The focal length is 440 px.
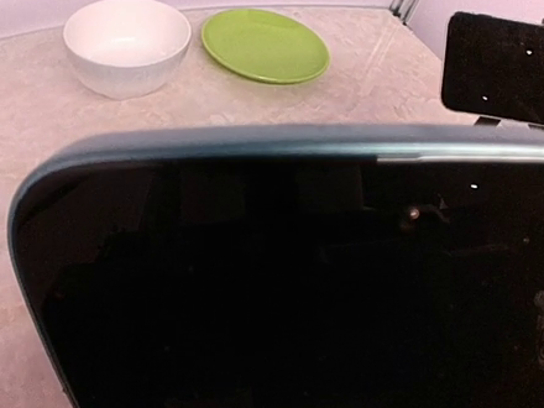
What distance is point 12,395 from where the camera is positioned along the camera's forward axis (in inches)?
8.71

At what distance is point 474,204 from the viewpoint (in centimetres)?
4.2

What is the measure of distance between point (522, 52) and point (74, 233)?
11.19 inches

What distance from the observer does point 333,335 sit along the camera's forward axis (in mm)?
50

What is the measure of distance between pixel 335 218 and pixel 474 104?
26.7 cm

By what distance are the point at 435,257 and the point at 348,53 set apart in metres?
0.54

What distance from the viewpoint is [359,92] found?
0.49 metres

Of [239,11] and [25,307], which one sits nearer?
[25,307]

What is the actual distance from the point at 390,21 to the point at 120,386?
705 millimetres

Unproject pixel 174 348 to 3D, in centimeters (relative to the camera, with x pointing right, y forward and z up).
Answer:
(-1.2, 5.2, -1.8)

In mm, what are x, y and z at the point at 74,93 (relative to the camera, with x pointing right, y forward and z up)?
(-191, 384, 107)

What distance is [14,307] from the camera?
25.5 cm

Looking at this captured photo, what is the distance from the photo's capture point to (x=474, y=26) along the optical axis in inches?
9.64

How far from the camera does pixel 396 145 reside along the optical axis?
0.04 metres

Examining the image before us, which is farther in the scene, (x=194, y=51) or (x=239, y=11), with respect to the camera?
(x=239, y=11)

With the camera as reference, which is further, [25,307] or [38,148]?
[38,148]

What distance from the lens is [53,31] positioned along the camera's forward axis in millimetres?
435

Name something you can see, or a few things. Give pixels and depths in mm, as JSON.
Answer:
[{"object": "phone", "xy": [314, 335], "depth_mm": 51}, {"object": "white bowl", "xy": [126, 42], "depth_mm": 400}, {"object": "green plate", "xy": [265, 45], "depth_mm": 490}]
